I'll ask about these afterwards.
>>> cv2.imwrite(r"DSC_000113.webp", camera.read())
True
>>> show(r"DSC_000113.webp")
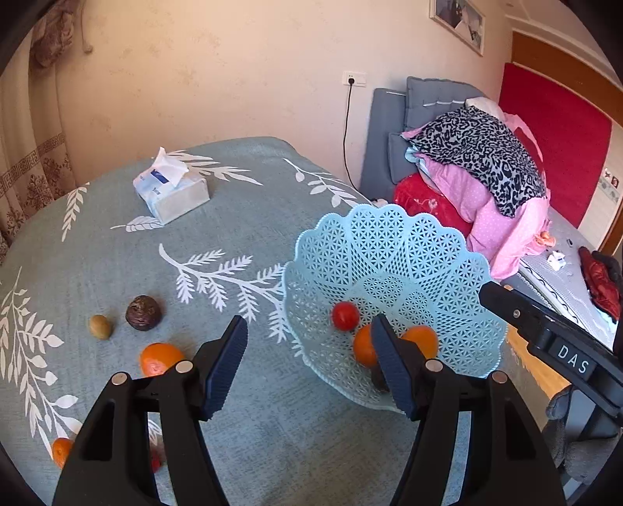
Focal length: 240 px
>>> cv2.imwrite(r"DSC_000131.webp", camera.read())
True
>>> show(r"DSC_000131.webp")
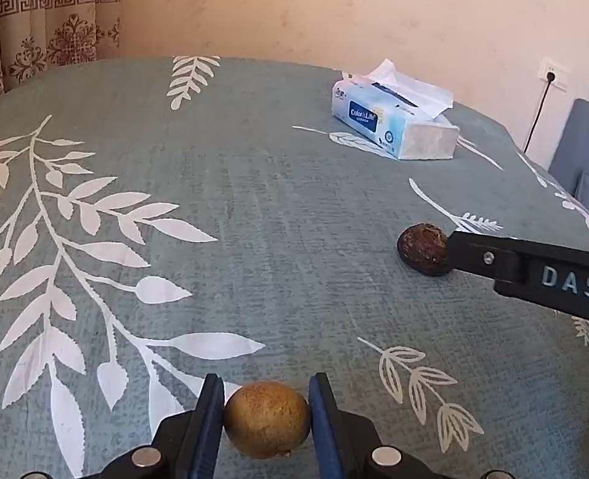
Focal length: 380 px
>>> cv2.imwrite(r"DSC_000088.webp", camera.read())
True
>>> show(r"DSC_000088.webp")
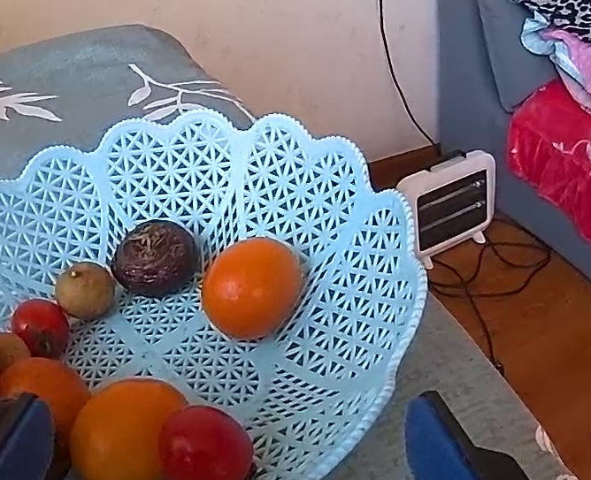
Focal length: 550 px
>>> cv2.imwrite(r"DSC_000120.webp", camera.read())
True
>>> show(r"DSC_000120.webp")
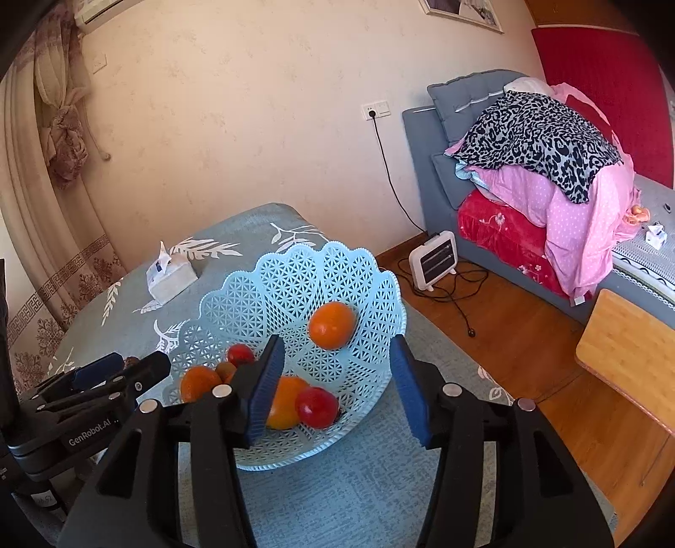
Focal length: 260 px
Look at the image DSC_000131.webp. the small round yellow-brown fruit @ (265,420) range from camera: 0.10 m
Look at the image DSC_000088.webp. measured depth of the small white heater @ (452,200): 1.32 m
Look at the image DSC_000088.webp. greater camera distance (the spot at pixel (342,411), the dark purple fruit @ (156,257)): The dark purple fruit @ (156,257)
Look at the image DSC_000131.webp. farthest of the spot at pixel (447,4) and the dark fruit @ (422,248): The spot at pixel (447,4)
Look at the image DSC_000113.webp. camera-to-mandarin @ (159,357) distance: 0.15 m
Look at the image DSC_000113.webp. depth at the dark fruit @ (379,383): 0.15 m
